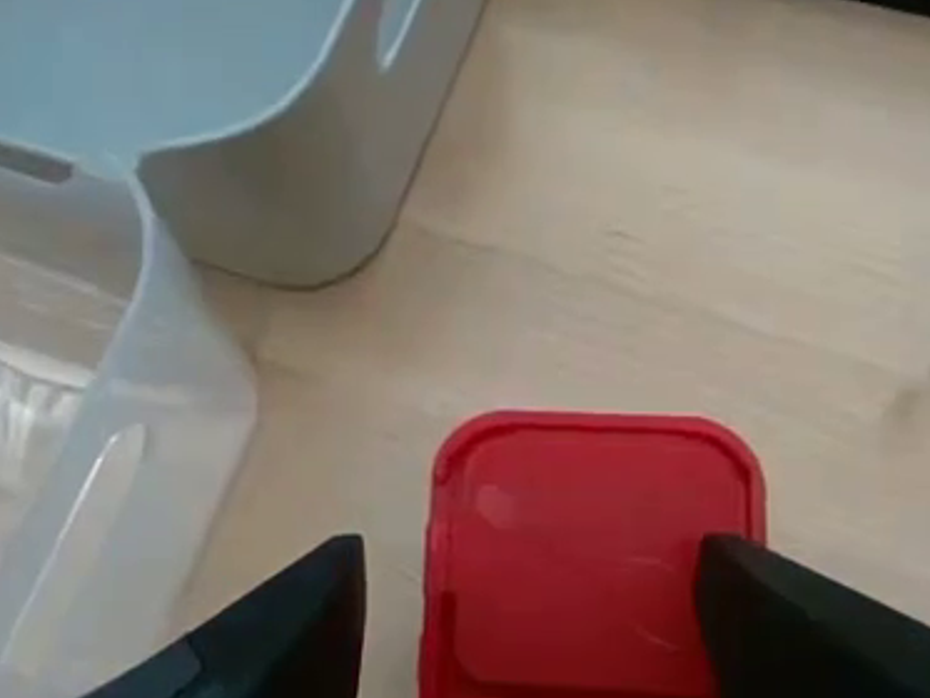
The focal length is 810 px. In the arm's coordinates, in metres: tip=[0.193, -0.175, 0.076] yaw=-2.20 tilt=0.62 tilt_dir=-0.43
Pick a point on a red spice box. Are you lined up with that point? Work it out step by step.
Red spice box: at (592, 636)
Spot straight below the gripper: (535, 575)
Offset right in the image ~ 0.008 m
Offset up in the image ~ -0.009 m
Image right, in the arm's axes = (cos(yaw), sin(yaw)) = (cos(-2.20), sin(-2.20)) = (-0.589, -0.808)
Image up, in the arm's axes = (-sin(yaw), cos(yaw)) = (0.808, -0.589)
Move = offset right * image right + offset up * image up = 0.008 * (-0.589, -0.808) + (-0.009) * (0.808, -0.589) = (-0.012, -0.001) m
Target = tip + move = (0.193, -0.175) + (-0.012, -0.001) = (0.181, -0.176) m
Length of the move = sqrt((-0.012)**2 + (-0.001)**2) = 0.012 m
Lined up (within 0.02 m)? 0.012 < 0.02, so yes
